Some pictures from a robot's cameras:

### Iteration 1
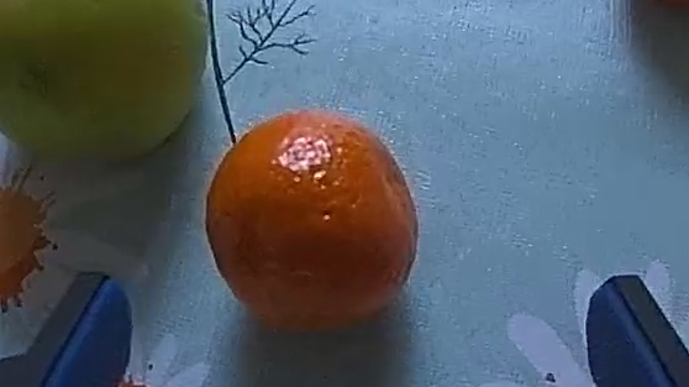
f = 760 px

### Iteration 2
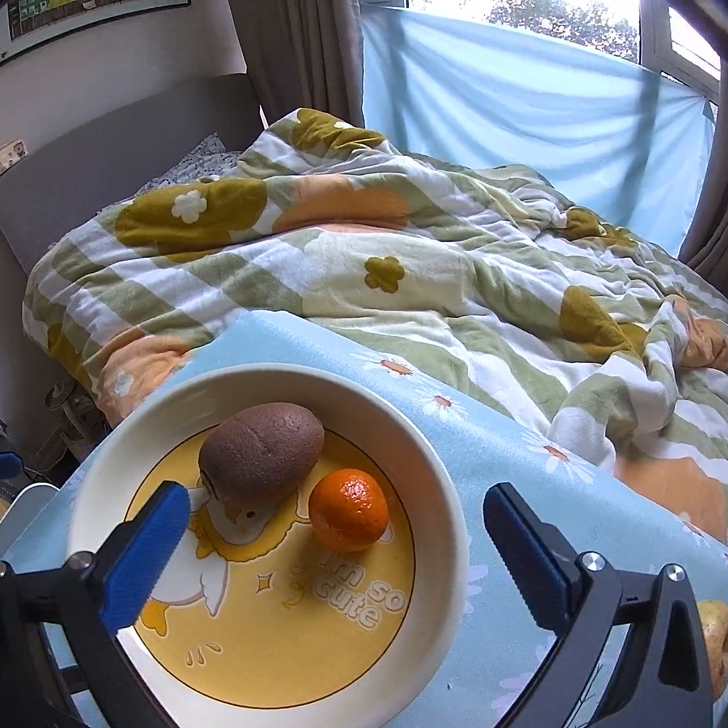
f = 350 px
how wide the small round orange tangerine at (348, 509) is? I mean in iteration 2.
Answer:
roughly 34 mm
